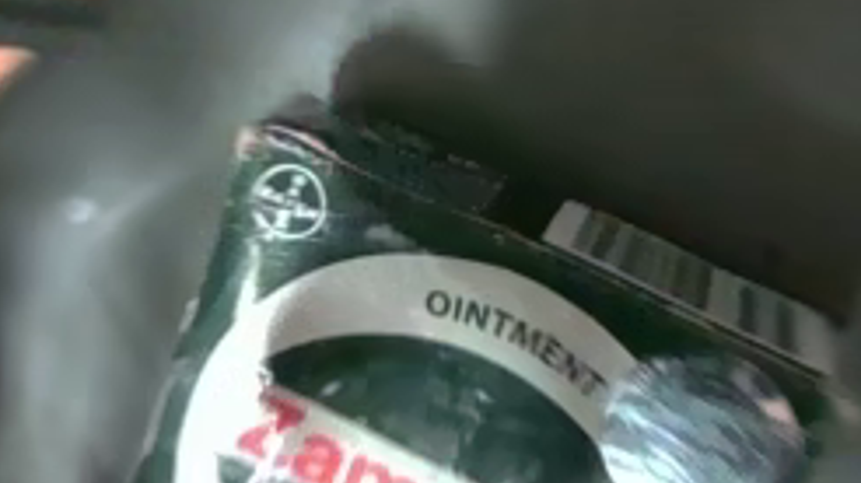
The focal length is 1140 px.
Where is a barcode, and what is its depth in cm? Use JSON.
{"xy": [740, 302], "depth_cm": 11.7}
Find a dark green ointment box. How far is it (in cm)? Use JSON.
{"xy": [498, 414], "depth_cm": 11.3}
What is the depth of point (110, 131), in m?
0.139
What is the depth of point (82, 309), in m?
0.148
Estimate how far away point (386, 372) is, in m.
0.115
